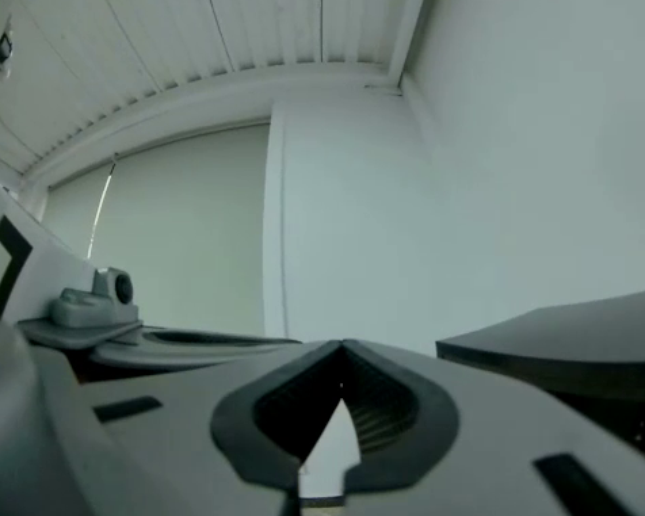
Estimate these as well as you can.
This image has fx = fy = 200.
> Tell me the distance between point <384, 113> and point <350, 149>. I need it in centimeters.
45.2 centimeters.
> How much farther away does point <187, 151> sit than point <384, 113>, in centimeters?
26.4 centimeters.
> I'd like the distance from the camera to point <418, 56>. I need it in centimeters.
93.5 centimeters.
